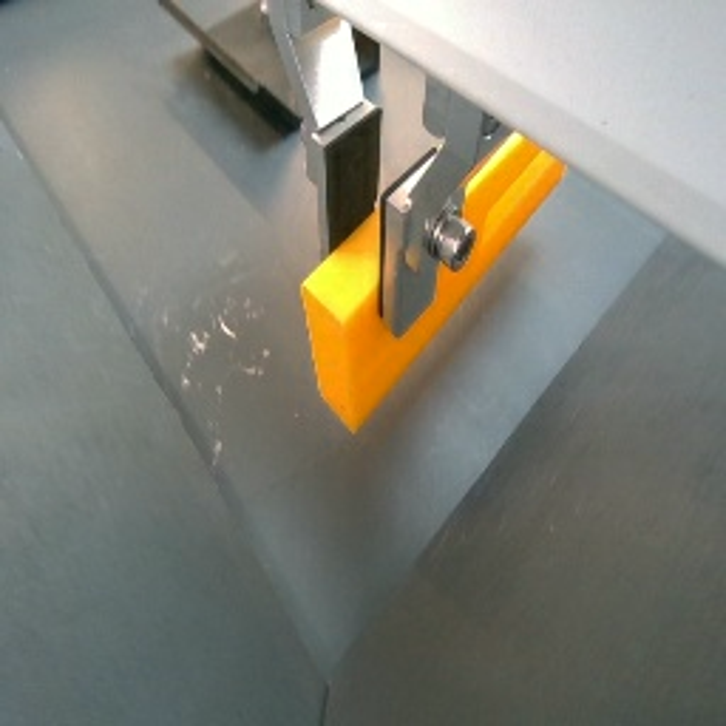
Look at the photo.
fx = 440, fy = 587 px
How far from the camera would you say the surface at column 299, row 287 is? 24.5 cm
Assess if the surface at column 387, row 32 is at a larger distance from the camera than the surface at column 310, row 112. no
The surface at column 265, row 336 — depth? 23.0 cm
